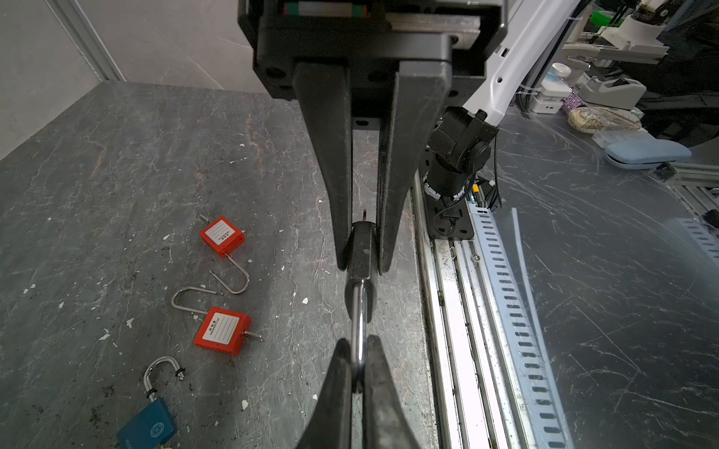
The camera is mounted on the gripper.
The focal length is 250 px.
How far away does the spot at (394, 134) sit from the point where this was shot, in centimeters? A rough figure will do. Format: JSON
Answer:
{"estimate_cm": 9}
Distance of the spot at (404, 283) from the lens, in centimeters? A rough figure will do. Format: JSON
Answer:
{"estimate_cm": 35}
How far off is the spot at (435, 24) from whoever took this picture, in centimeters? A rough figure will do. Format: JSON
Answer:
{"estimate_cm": 9}
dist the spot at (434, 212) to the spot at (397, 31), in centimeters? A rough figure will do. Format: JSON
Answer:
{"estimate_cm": 34}
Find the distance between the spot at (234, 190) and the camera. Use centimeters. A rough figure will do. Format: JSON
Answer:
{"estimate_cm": 42}
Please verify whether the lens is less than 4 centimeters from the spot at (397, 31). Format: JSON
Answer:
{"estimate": false}
